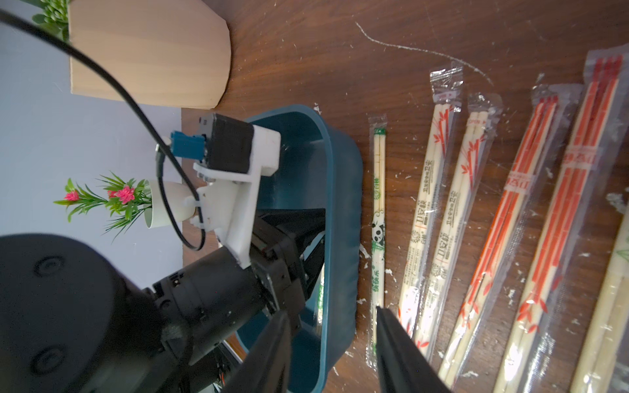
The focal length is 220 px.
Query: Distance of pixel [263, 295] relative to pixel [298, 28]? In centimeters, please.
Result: Looks like 30.6cm.
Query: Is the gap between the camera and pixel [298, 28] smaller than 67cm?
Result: yes
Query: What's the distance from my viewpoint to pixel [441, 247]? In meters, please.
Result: The depth is 0.174m.
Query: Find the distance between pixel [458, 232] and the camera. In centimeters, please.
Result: It's roughly 16.5cm from the lens.
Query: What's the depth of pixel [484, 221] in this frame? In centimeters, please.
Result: Roughly 15.9cm from the viewpoint.
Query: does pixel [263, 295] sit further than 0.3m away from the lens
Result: no
